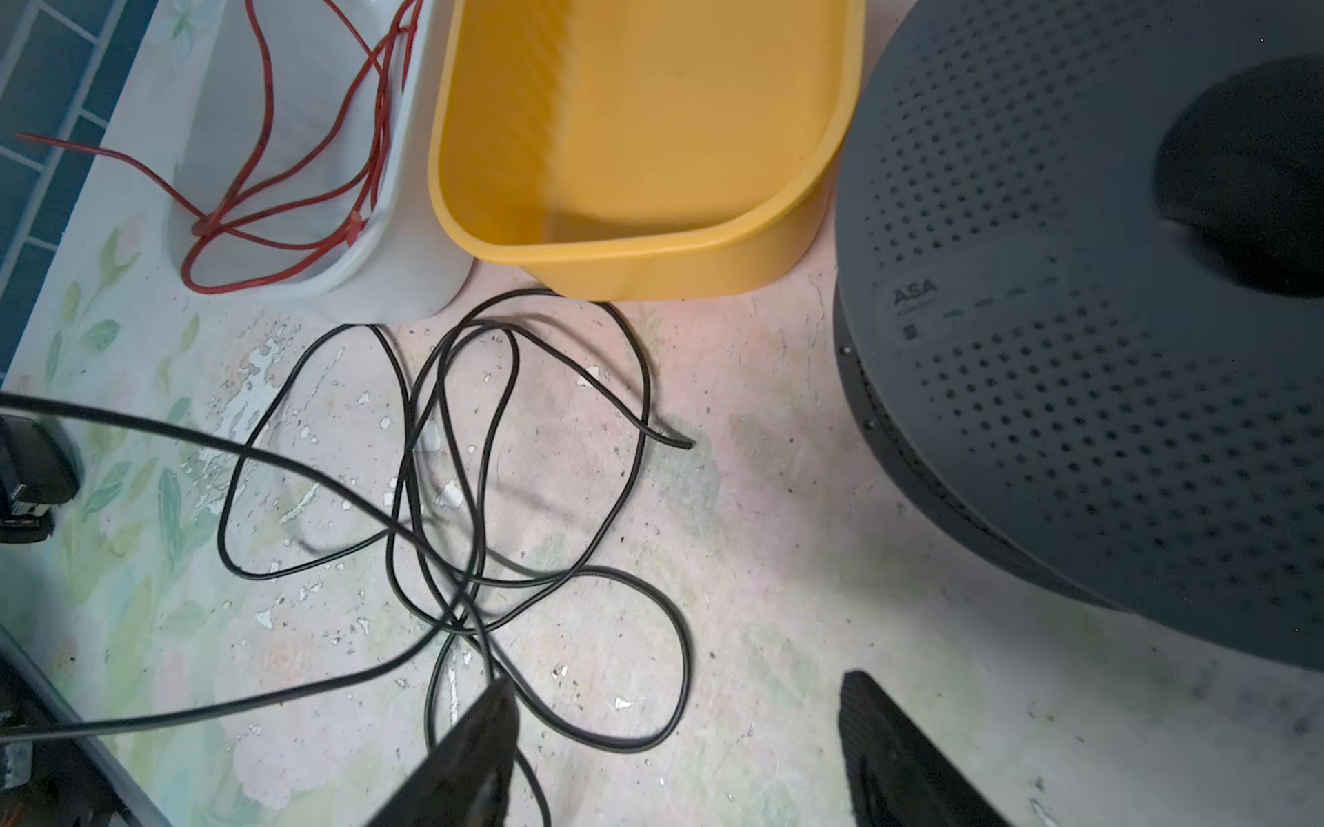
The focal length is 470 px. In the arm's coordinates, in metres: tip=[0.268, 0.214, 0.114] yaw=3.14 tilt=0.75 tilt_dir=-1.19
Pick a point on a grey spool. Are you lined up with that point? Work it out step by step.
Grey spool: at (1087, 386)
Going straight down, the gripper lands at: (750, 620)
Offset right in the picture ~ 0.093 m
Offset up in the picture ~ 0.061 m
Picture right, in the arm's axes = (cos(yaw), sin(yaw)) = (cos(3.14), sin(3.14)) = (-1.000, 0.002)
Picture up, in the arm's axes = (-sin(yaw), cos(yaw)) = (-0.002, -1.000)
Move = offset right * picture right + offset up * picture up = 0.093 * (-1.000, 0.002) + 0.061 * (-0.002, -1.000) = (-0.093, -0.061) m
New position = tip + move = (0.268, 0.214) + (-0.093, -0.061) = (0.175, 0.153) m
Distance to move = sqrt((-0.093)**2 + (-0.061)**2) = 0.111 m
Lined up (within 0.02 m)? 0.111 >= 0.02, so no
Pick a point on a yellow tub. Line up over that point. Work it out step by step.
Yellow tub: at (641, 127)
Going straight down, the gripper lands at: (750, 620)
Offset right in the picture ~ -0.042 m
Offset up in the picture ~ 0.222 m
Picture right, in the arm's axes = (cos(yaw), sin(yaw)) = (cos(3.14), sin(3.14)) = (-1.000, 0.002)
Picture up, in the arm's axes = (-sin(yaw), cos(yaw)) = (-0.002, -1.000)
Move = offset right * picture right + offset up * picture up = -0.042 * (-1.000, 0.002) + 0.222 * (-0.002, -1.000) = (0.042, -0.222) m
New position = tip + move = (0.268, 0.214) + (0.042, -0.222) = (0.310, -0.008) m
Distance to move = sqrt(0.042**2 + (-0.222)**2) = 0.226 m
Already lined up (within 0.02 m)? 0.226 >= 0.02, so no
